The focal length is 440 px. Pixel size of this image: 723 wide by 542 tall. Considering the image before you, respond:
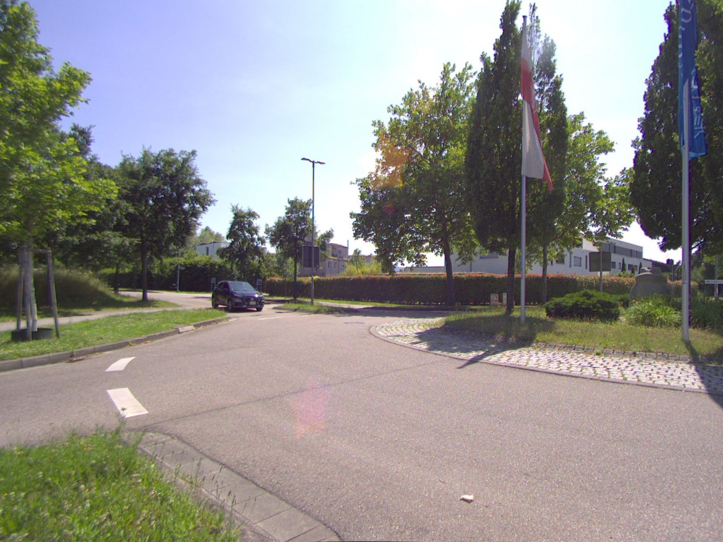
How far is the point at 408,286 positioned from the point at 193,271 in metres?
34.3

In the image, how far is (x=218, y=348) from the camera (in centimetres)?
927

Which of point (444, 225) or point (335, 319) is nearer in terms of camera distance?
point (335, 319)

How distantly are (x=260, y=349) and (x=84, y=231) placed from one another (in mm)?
17594

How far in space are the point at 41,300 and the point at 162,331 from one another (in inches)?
565

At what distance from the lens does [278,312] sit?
792 inches

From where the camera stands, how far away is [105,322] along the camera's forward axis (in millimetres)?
12957

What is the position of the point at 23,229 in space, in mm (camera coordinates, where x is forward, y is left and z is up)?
(9817, 7396, 873)

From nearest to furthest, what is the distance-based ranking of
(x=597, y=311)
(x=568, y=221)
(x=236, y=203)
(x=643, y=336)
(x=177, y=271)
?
1. (x=643, y=336)
2. (x=597, y=311)
3. (x=568, y=221)
4. (x=236, y=203)
5. (x=177, y=271)

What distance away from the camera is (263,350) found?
8889 mm

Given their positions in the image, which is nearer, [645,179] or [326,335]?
[326,335]

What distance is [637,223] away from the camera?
1659cm

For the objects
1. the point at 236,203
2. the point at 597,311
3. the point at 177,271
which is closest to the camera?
the point at 597,311

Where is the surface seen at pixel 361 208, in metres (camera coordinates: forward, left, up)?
(28.29, 0.01, 3.81)

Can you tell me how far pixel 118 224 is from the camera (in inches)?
1028

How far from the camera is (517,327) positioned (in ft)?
33.5

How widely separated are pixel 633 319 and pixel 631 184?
7.34m

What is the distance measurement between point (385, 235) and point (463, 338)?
71.2 feet

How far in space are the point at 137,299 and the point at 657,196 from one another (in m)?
27.0

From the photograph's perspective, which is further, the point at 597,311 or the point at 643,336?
the point at 597,311

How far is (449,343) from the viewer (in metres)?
9.34

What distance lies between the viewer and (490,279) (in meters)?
37.6

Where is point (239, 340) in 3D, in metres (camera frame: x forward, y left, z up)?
(10.41, 2.85, -1.57)
